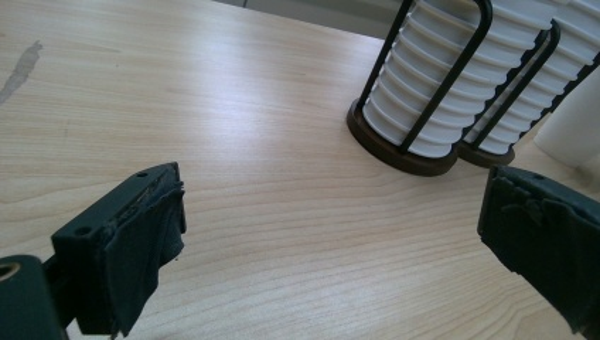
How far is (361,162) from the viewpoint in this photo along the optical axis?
245 millimetres

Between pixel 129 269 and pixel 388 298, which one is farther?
pixel 388 298

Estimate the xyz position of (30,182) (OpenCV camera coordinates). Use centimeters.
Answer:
(-12.9, 0.6, 14.6)

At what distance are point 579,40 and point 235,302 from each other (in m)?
0.305

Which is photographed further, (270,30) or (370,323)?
(270,30)

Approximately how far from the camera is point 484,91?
21.7 centimetres

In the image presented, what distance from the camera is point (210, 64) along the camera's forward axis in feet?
0.948

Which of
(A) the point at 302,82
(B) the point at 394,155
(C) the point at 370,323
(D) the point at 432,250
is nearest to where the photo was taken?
(C) the point at 370,323

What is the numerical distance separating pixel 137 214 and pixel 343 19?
6.112 ft

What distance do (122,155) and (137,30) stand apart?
18.2 centimetres

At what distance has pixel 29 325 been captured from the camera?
45mm

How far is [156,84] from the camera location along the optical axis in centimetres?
23.9

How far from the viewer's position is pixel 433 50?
0.207 metres

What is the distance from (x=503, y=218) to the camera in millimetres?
83

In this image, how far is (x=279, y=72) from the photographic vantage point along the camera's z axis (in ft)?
1.056

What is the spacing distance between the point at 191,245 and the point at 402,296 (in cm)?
11.2

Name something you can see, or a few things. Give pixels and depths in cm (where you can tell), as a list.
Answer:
- dark wire holder (396, 145)
- cup stacks (412, 77): 22.4 cm

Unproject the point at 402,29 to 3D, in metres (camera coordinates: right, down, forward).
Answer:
(0.078, -0.107, 0.232)
